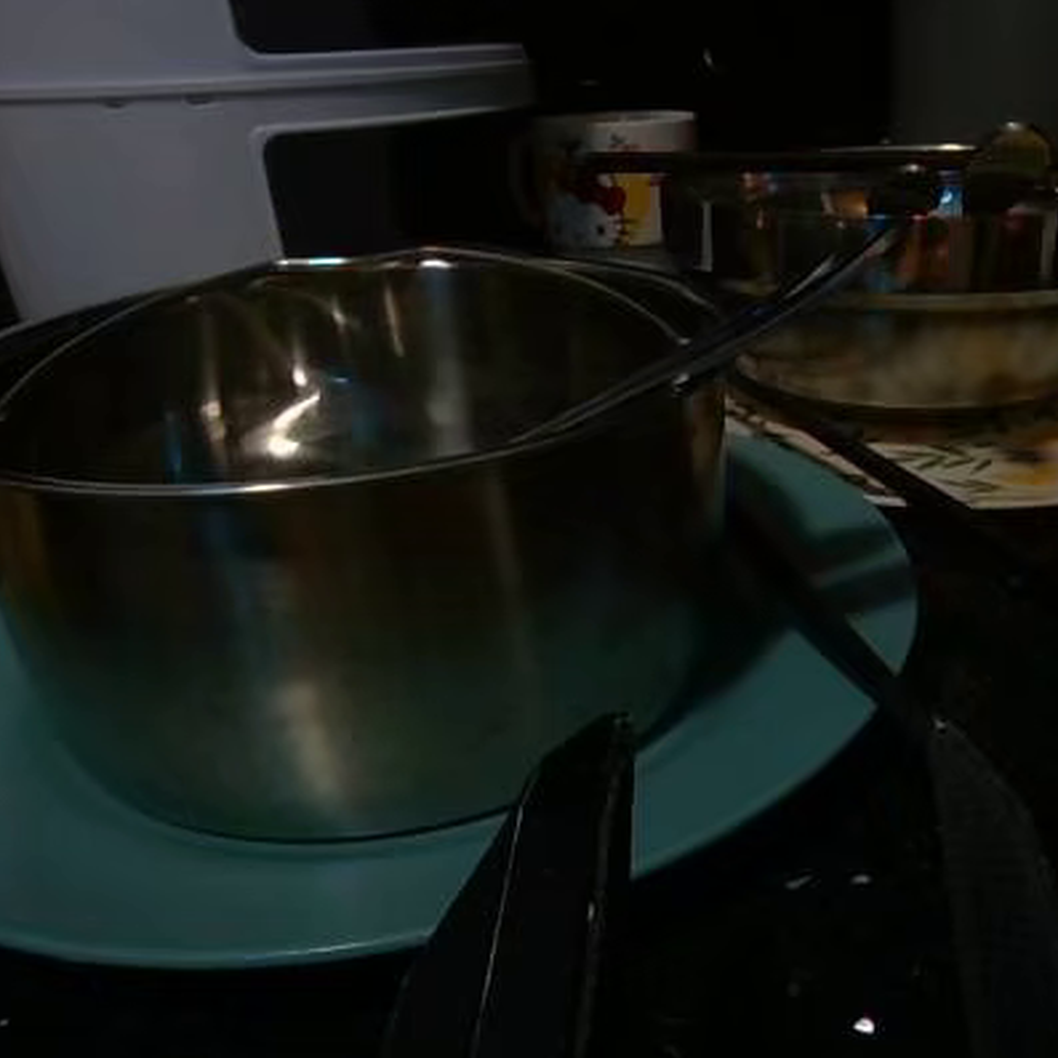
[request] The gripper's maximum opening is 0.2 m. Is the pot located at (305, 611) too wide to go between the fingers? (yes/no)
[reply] no
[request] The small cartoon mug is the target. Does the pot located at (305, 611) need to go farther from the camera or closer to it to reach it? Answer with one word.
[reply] farther
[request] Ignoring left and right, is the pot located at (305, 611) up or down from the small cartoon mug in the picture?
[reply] down
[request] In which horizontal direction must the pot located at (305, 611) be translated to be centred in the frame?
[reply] right
